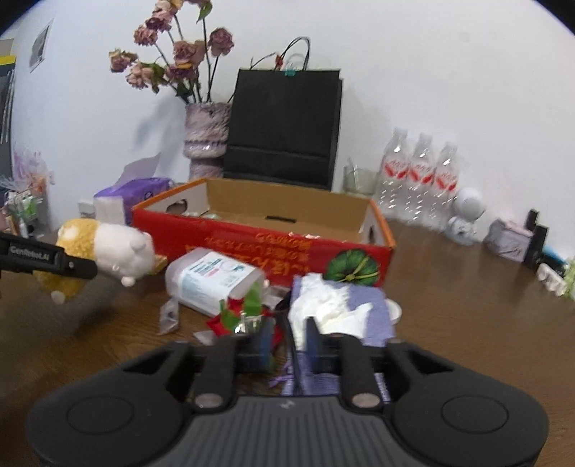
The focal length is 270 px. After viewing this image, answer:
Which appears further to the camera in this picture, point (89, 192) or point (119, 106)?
point (89, 192)

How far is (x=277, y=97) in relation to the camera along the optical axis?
52.3 centimetres

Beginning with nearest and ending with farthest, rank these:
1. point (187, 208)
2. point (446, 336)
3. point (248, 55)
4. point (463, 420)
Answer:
point (463, 420), point (446, 336), point (187, 208), point (248, 55)

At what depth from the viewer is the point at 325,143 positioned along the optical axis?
0.523 meters

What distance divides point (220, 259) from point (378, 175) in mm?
481

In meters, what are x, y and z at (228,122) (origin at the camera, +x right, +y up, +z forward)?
(-0.157, 0.356, 0.619)

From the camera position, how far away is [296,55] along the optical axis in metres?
0.547

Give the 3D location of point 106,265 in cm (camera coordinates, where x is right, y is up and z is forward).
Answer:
(-17.7, -0.6, 21.5)

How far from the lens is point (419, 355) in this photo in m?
0.076

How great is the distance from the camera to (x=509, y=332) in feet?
0.849

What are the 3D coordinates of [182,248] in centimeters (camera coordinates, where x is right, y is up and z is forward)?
(-13.3, 1.3, 31.6)

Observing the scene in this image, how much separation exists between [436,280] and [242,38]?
0.775 meters

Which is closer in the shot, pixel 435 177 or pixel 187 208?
pixel 187 208

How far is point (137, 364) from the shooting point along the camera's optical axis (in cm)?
6.8

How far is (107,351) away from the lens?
0.191m

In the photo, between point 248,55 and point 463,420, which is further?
point 248,55

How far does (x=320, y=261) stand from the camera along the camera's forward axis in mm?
287

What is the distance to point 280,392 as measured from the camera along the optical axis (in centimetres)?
18.5

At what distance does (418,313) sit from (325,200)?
275 millimetres

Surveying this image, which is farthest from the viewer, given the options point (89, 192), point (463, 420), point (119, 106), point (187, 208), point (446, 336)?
point (89, 192)

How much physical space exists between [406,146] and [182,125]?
0.665 m

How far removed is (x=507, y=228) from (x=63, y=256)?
0.786 m

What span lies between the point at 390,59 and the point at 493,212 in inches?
18.86
